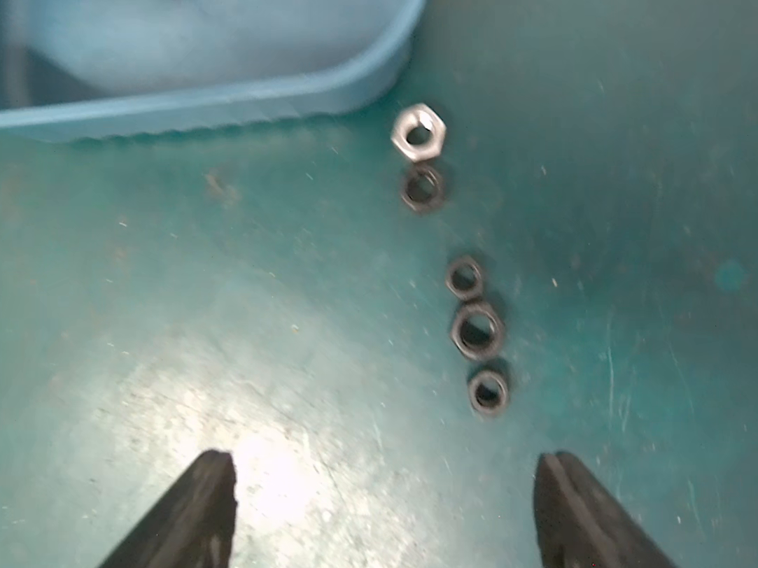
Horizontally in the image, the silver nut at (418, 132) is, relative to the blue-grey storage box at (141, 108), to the right.
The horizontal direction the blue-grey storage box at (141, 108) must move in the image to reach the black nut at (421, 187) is right.
